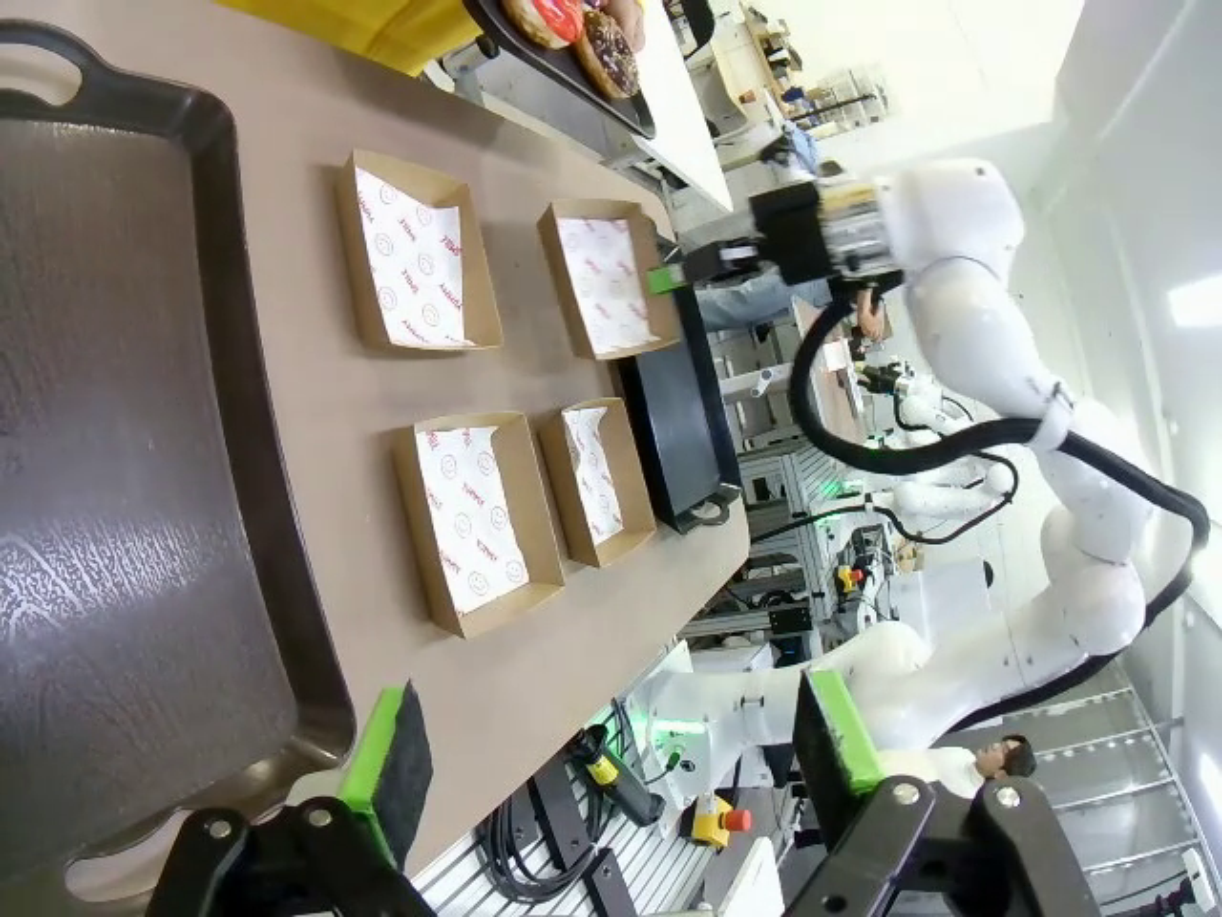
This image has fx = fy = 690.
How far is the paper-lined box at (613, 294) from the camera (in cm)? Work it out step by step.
True size: about 15.1 cm
Endpoints: (589, 200), (629, 354)
Apparent size = sqrt((629 - 589)^2 + (354 - 200)^2) = 159 px
Distance = focal length * true size / apparent size = 690 * 15.1 / 159 = 65.5 cm
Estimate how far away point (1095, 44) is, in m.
2.070
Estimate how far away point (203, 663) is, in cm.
28.9
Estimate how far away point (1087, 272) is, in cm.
313.7
